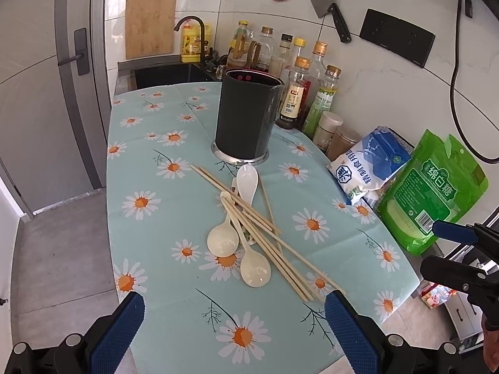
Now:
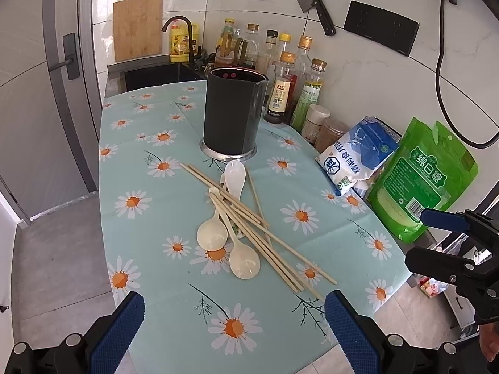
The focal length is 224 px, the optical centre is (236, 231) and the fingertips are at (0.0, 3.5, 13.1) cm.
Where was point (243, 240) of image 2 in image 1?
[254, 246]
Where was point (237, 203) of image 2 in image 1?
[249, 209]
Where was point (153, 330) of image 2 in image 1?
[158, 335]
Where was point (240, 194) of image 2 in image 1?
[252, 199]
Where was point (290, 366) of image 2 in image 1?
out of view
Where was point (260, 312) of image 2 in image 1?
[269, 321]
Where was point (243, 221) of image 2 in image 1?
[254, 228]
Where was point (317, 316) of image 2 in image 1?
[325, 327]
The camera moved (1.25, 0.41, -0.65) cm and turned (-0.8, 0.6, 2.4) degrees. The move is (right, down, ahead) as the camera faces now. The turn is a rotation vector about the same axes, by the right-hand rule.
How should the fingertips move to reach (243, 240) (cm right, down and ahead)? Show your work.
Same point in image 1: (254, 246)
Lens distortion: small
With the camera's turn undone = (254, 246) rotated by (0.8, -0.6, -2.4) degrees = (252, 242)
Parallax in x = 252 - 243 = 9 px, too small to triangulate
Depth ≈ 32.1 cm
Right of the camera = (x - centre x) × depth / focal length = (243 - 236) × 32.1 / 224 = 1.0 cm
Down from the camera = (y - centre y) × depth / focal length = (240 - 231) × 32.1 / 224 = 1.3 cm
Offset = (right, down, depth) - fingertips = (1.0, 1.3, 32.1) - (0.0, 3.5, 13.1) = (1.0, -2.2, 19.0) cm
Between the fingers? no
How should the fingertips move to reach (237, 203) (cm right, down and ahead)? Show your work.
Same point in image 1: (249, 209)
Lens distortion: small
With the camera's turn undone = (249, 209) rotated by (0.8, -0.6, -2.4) degrees = (246, 205)
Parallax in x = 246 - 237 = 9 px, too small to triangulate
Depth ≈ 35.0 cm
Right of the camera = (x - centre x) × depth / focal length = (237 - 236) × 35.0 / 224 = 0.2 cm
Down from the camera = (y - centre y) × depth / focal length = (203 - 231) × 35.0 / 224 = -4.4 cm
Offset = (right, down, depth) - fingertips = (0.2, -4.4, 35.0) - (0.0, 3.5, 13.1) = (0.2, -7.9, 21.9) cm
Between the fingers? no
